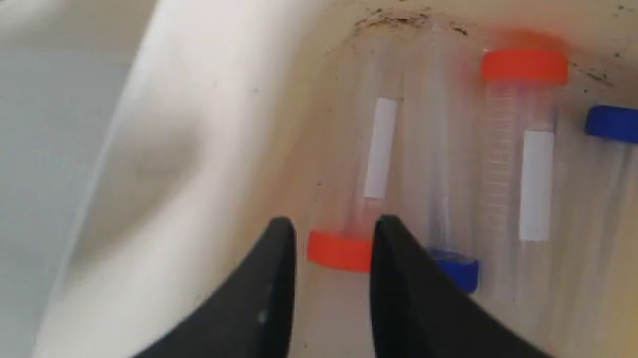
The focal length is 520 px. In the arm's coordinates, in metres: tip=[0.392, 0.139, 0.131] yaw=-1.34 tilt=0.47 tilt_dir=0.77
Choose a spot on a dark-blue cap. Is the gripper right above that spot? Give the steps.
Dark-blue cap: at (614, 123)
Spot straight below the gripper: (397, 197)
Gap right in the image ≈ 0.087 m
Gap up in the image ≈ 0.035 m
Image right, in the arm's axes = (cos(yaw), sin(yaw)) = (cos(-1.34), sin(-1.34)) = (0.229, -0.973)
Image up, in the arm's axes = (-sin(yaw), cos(yaw)) = (0.973, 0.229)
Move = gap right × image right + gap up × image up = 0.087 × (0.229, -0.973) + 0.035 × (0.973, 0.229) = (0.054, -0.077) m
Goal = tip + move = (0.392, 0.139) + (0.054, -0.077) = (0.446, 0.062) m
Length of the move = √(0.054² + (-0.077)²) = 0.094 m
Lined up (within 0.02 m)? 0.094 ≥ 0.02, so no
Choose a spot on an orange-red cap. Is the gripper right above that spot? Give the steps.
Orange-red cap: at (508, 64)
Spot straight below the gripper: (397, 197)
Gap right in the image ≈ 0.048 m
Gap up in the image ≈ 0.060 m
Image right, in the arm's axes = (cos(yaw), sin(yaw)) = (cos(-1.34), sin(-1.34)) = (0.229, -0.973)
Image up, in the arm's axes = (-sin(yaw), cos(yaw)) = (0.973, 0.229)
Move = gap right × image right + gap up × image up = 0.048 × (0.229, -0.973) + 0.060 × (0.973, 0.229) = (0.069, -0.033) m
Goal = tip + move = (0.392, 0.139) + (0.069, -0.033) = (0.461, 0.106) m
Length of the move = √(0.069² + (-0.033)²) = 0.076 m
Lined up (within 0.02 m)? 0.076 ≥ 0.02, so no
